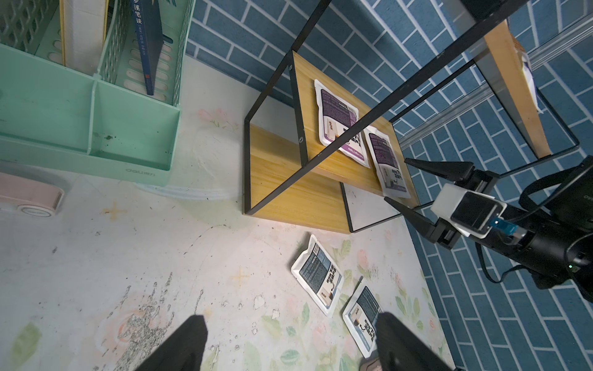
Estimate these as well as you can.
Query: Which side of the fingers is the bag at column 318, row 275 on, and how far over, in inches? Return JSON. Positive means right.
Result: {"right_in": 2}
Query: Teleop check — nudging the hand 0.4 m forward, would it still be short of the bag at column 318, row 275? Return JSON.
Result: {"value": false}
